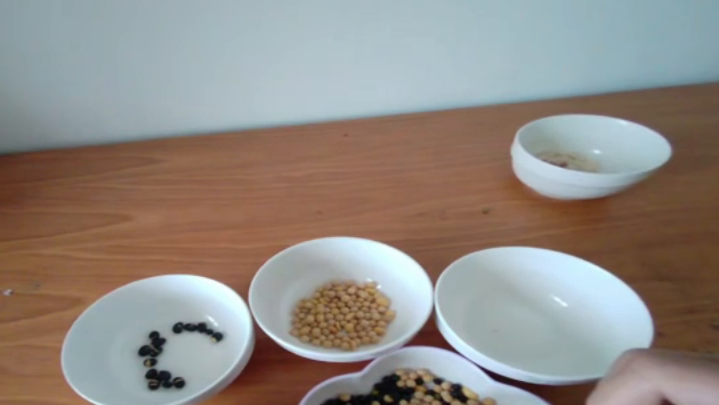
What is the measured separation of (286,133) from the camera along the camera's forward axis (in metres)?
0.546

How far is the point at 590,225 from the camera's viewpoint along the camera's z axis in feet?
1.302

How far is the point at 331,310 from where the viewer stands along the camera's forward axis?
29.0cm

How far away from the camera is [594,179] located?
1.348 ft

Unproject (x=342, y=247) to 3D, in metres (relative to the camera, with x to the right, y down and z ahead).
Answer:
(-0.013, 0.044, 0.295)

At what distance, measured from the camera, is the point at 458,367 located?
0.238 metres

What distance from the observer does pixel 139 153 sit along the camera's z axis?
1.654 ft

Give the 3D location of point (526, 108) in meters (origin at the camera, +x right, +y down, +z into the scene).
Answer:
(0.201, -0.146, 0.602)

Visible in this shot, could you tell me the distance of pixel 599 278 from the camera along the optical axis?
0.885 feet

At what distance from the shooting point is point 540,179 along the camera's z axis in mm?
415

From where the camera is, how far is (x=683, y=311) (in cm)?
32.2
